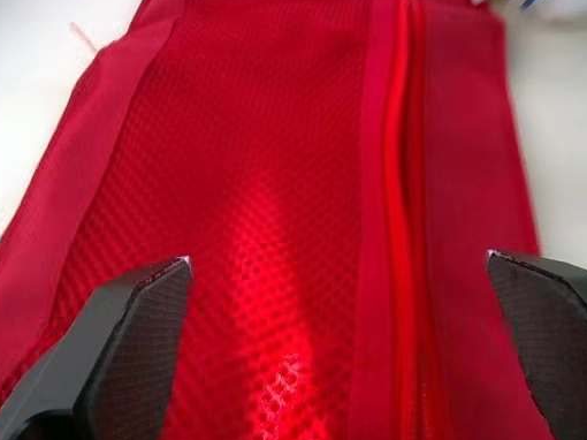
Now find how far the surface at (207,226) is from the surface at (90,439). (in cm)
About 9.5 cm
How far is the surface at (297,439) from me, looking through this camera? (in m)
About 0.108 m
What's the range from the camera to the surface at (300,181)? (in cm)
About 15.5 cm
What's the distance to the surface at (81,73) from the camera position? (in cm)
About 21.7 cm
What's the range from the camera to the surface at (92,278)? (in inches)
About 5.4 in
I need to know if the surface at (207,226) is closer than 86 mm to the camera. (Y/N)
N
